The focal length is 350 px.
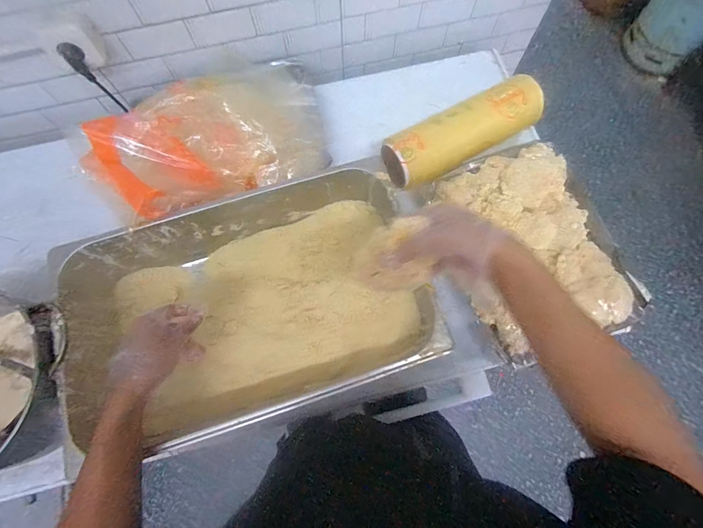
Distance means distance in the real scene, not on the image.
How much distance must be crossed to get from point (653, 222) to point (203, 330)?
5.091 feet

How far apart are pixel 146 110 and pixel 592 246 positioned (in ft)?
2.441

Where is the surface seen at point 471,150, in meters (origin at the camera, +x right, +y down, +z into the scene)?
(0.217, -0.206, 0.640)

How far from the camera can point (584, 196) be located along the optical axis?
1521 millimetres

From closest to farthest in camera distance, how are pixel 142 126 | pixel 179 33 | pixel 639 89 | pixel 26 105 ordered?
pixel 142 126, pixel 179 33, pixel 26 105, pixel 639 89

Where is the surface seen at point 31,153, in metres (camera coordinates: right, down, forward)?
(-0.668, -0.232, 0.741)

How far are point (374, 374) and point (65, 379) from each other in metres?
0.393

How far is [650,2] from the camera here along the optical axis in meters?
1.449

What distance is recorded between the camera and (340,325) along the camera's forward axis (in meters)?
0.550

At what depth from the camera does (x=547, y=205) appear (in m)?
0.588

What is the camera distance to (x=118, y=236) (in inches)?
20.27

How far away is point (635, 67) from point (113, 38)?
1945 mm

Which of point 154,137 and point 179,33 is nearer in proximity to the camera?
point 154,137

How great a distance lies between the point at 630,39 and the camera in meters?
1.540

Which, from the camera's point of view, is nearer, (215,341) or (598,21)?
(215,341)

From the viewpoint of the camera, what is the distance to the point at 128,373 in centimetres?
40.9

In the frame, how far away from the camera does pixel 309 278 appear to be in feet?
1.974

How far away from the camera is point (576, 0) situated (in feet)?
5.471

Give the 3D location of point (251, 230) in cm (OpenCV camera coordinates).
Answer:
(-17.1, -5.7, 60.6)

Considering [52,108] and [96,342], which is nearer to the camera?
[96,342]

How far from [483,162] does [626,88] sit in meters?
1.447

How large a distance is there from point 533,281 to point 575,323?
0.053 meters

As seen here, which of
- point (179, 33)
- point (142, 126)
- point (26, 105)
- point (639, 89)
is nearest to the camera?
point (142, 126)
